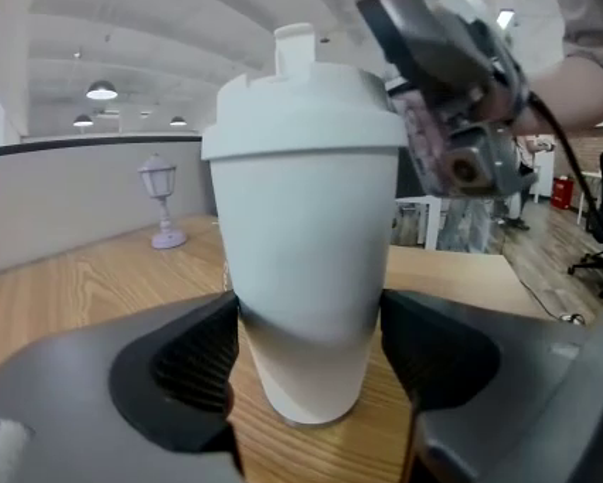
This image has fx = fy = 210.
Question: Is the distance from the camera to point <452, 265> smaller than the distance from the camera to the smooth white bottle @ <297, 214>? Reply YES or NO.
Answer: NO

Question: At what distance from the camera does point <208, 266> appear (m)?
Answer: Looking through the camera, point <208, 266> is about 0.35m away.

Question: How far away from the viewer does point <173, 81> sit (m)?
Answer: From where the picture was taken, point <173, 81> is about 4.49m away.

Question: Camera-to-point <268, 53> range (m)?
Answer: The distance from the camera to point <268, 53> comes out to 4.17m.

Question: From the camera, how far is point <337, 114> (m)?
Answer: The distance from the camera to point <337, 114> comes out to 0.05m.

